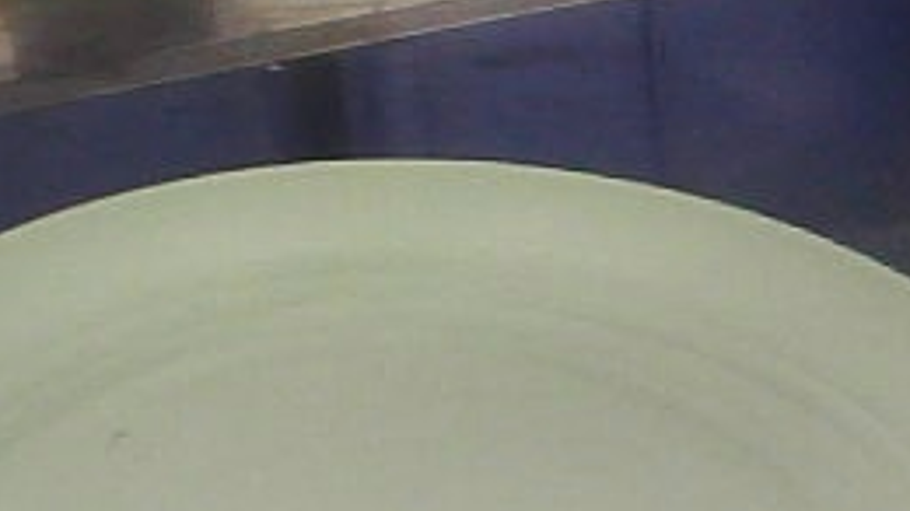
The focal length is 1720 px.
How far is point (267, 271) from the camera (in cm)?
37.7
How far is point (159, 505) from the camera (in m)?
0.309
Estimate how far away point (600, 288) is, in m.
0.365
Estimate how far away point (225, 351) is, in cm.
36.2
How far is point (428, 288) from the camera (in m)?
0.375
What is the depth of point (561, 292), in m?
0.368
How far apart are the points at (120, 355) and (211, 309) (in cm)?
2.3
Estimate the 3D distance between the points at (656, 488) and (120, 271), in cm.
12.2
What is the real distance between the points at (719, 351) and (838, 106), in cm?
44.0
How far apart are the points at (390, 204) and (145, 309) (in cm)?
5.9
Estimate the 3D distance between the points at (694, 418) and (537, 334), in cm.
4.1
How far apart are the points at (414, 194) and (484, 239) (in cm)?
1.9
